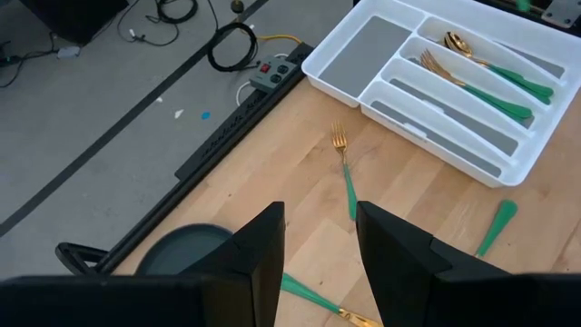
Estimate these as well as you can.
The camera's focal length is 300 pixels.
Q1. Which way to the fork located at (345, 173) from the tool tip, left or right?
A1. right

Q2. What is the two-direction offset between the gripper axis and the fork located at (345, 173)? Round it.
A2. right: 8 centimetres, then down: 12 centimetres

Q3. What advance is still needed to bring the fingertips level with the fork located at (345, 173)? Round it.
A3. 36 centimetres

